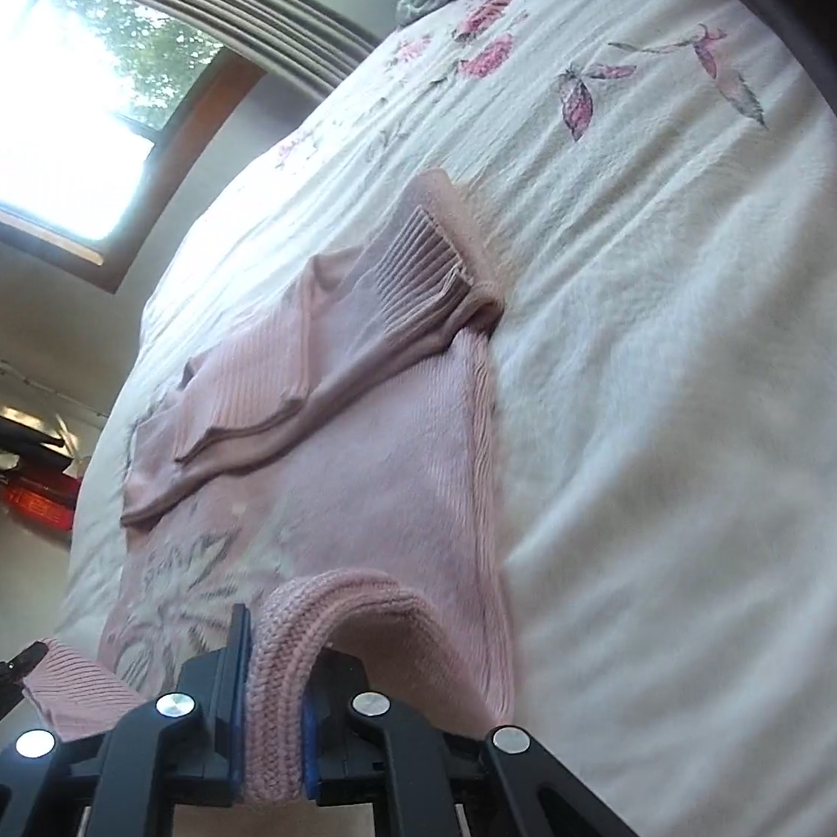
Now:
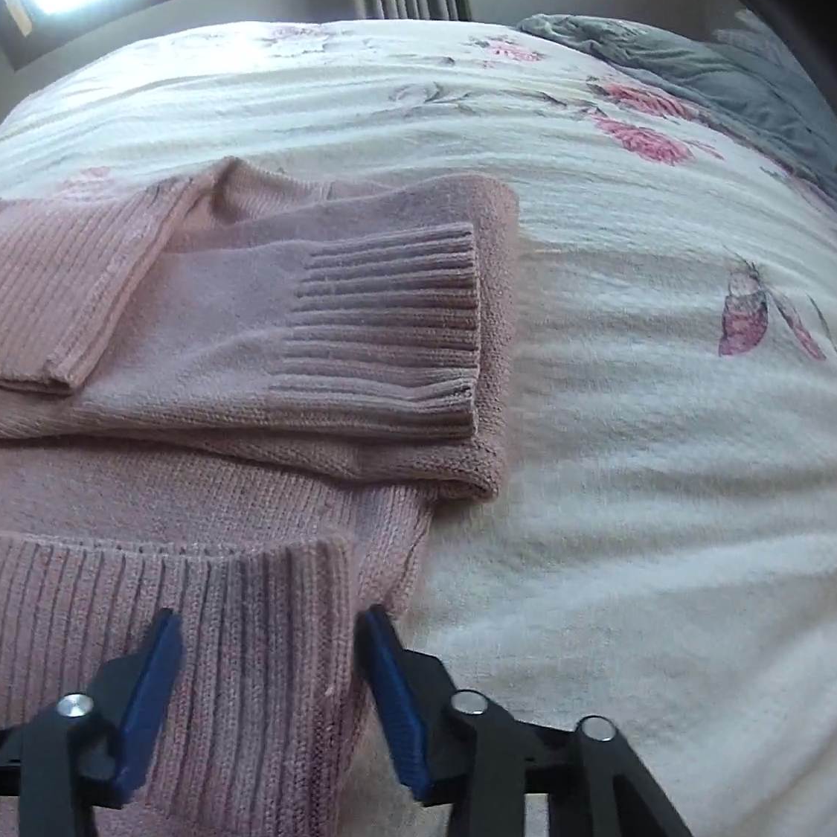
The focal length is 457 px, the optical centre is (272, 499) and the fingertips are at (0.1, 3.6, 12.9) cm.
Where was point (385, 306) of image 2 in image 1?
[411, 268]
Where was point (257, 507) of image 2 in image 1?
[411, 386]
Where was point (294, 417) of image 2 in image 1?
[402, 335]
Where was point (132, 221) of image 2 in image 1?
[285, 317]
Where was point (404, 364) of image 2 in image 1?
[434, 284]
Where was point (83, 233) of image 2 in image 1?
[264, 337]
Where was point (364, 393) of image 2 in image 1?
[423, 306]
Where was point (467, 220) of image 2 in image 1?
[421, 203]
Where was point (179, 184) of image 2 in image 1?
[297, 286]
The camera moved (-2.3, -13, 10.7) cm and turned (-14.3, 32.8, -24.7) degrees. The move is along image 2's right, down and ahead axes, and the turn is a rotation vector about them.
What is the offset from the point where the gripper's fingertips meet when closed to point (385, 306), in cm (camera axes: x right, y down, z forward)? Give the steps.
In image 1: (411, 268)
Lens distortion: significant, but it mostly cancels in the depth
Corrected for the turn = (411, 268) rotated by (14.3, -32.8, 24.7) degrees = (269, 160)
Disparity in y = 160 - 306 = -146 px
Pixels from centre = 160 - 499 = -339 px
Depth = (focal length * move down - pixels from centre * move ahead) / disparity = (457 * (-13) - (-339) * 10.7) / (-146) = (-5941 - (-3627.3)) / (-146) = -2313.7 / (-146) = 15.8 cm
Right of the camera ~ 4.3 cm
Down from the camera ~ -7.3 cm
From the fingertips = (right, down, depth) - fingertips = (4.3, -7.3, 15.8) - (0.1, 3.6, 12.9) = (4.2, -10.9, 2.9) cm
Is that point where the fingertips would close? no
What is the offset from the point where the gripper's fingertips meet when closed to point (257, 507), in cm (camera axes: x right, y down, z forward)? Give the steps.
In image 1: (411, 386)
Lens distortion: small
Corrected for the turn = (411, 386) rotated by (14.3, -32.8, 24.7) degrees = (213, 278)
Disparity in y = 278 - 507 = -229 px
Pixels from centre = 278 - 499 = -221 px
Depth = (focal length * move down - pixels from centre * move ahead) / disparity = (457 * (-13) - (-221) * 10.7) / (-229) = (-5941 - (-2364.7)) / (-229) = -3576.3 / (-229) = 15.6 cm
Right of the camera = (x - centre x) * depth / focal length = (257 - 272) * 15.6 / 457 = -0.5 cm
Down from the camera = (y - centre y) * depth / focal length = (507 - 499) * 15.6 / 457 = 0.3 cm
From the fingertips = (right, down, depth) - fingertips = (-0.5, 0.3, 15.6) - (0.1, 3.6, 12.9) = (-0.6, -3.3, 2.7) cm
Is that point where the fingertips would close? no
